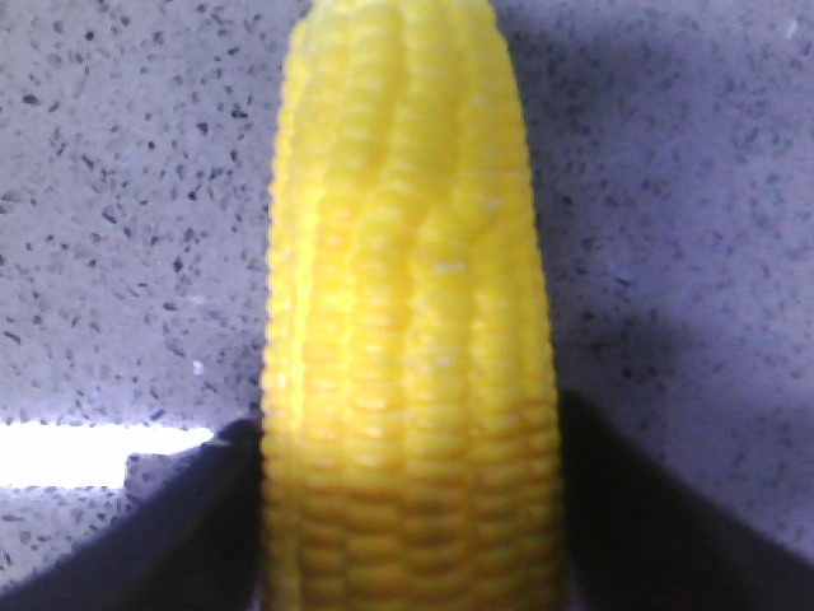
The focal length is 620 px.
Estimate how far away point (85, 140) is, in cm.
12.8
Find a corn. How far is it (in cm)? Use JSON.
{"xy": [413, 490], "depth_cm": 8.4}
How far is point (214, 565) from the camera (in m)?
0.087
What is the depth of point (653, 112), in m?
0.137
